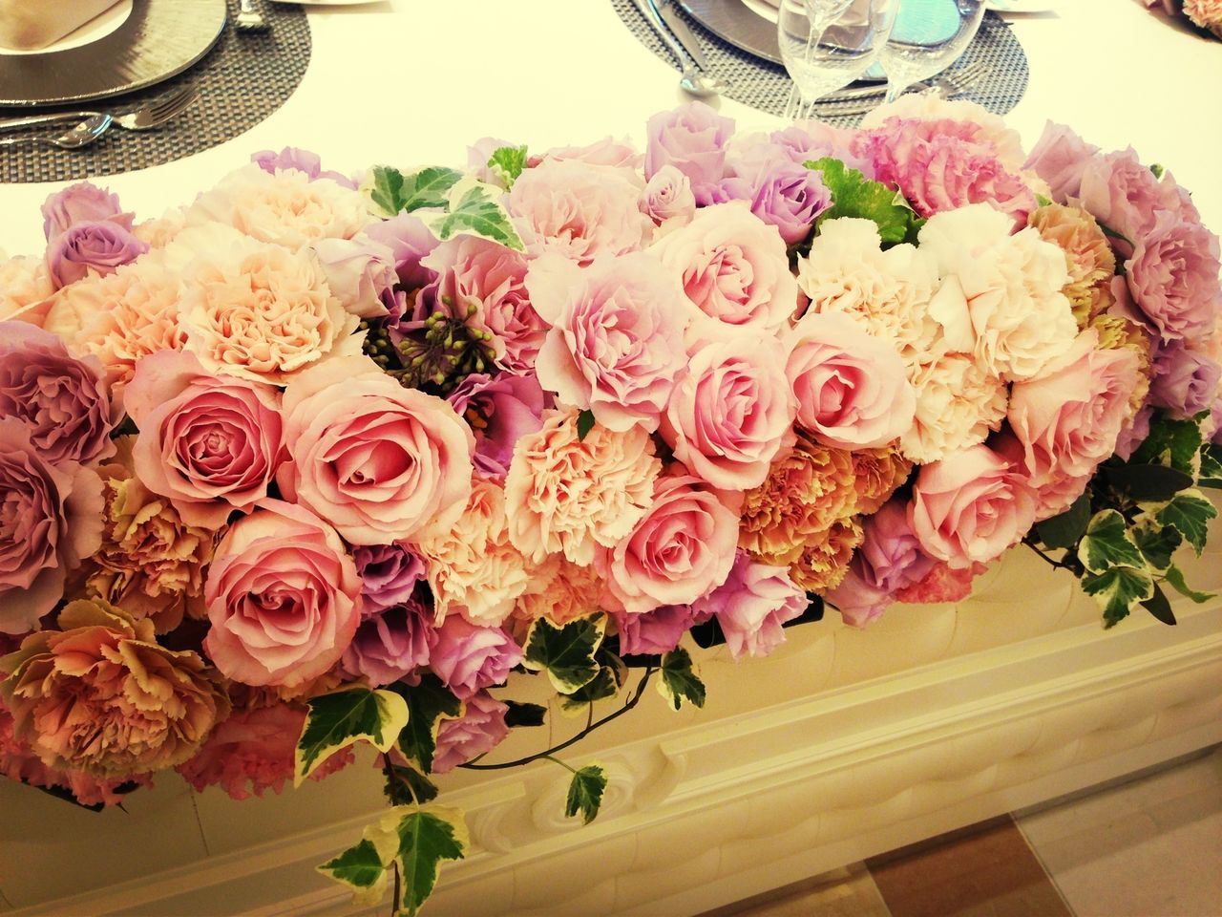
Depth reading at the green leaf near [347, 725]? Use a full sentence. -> The camera's distance to the green leaf near [347, 725] comes out to 20.3 in.
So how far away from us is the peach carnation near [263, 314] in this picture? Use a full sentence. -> Seen from the camera, the peach carnation near [263, 314] lies at a depth of 19.4 in.
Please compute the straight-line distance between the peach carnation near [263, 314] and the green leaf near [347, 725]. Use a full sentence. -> Measured point to point, the peach carnation near [263, 314] and the green leaf near [347, 725] are 5.8 in apart.
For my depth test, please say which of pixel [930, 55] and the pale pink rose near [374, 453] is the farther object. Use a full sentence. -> For pixel [930, 55] versus the pale pink rose near [374, 453], the deeper object is pixel [930, 55].
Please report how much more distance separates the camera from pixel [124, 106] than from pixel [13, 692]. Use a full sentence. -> Relative to pixel [13, 692], pixel [124, 106] is further back by 10.4 in.
